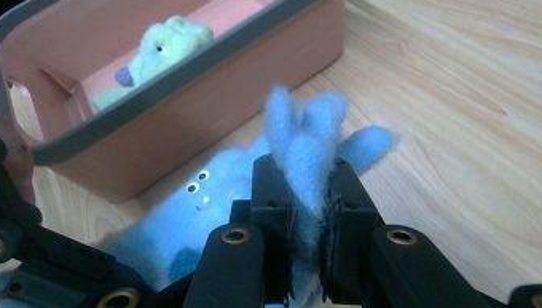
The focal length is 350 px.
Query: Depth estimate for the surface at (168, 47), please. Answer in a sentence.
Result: The surface at (168, 47) sits about 28.2 cm away.
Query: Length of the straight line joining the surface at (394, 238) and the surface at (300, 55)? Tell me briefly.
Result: About 22.3 cm apart.
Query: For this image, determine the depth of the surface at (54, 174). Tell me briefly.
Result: Roughly 30.3 cm.
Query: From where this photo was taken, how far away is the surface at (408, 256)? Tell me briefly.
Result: Looks like 6.3 cm.
